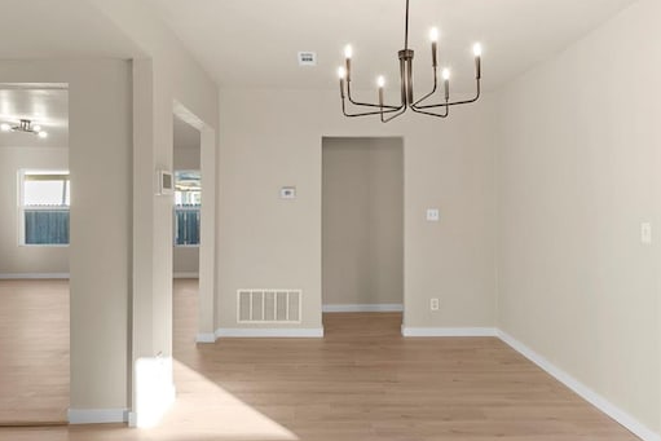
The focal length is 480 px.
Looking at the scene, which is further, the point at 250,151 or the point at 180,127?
the point at 180,127

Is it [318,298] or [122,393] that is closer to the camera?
[122,393]

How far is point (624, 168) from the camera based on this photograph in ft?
9.69

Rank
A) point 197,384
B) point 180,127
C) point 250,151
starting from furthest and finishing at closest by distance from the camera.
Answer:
point 180,127
point 250,151
point 197,384

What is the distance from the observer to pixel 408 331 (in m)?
5.07

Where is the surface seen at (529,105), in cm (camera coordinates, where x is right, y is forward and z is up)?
(174, 421, 101)

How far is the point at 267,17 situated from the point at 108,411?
2626 mm

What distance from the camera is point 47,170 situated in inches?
358

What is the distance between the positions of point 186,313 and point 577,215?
459 centimetres

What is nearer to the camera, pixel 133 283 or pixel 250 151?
pixel 133 283

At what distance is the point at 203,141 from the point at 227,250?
112 centimetres

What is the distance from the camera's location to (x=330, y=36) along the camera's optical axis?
3.35 metres

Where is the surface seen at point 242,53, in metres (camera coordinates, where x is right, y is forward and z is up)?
(-0.69, 3.74, 1.31)

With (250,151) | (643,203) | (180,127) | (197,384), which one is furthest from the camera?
(180,127)

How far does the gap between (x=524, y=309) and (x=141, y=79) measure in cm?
364

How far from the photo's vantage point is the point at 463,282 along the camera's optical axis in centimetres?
505

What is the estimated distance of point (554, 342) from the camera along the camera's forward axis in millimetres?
3847

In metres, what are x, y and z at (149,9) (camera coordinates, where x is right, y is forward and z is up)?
(-1.07, 2.82, 1.25)

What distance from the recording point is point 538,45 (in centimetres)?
353

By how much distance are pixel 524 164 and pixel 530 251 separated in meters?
0.77

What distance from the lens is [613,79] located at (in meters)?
3.03

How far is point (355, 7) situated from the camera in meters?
2.84

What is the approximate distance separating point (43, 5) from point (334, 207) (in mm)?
4469
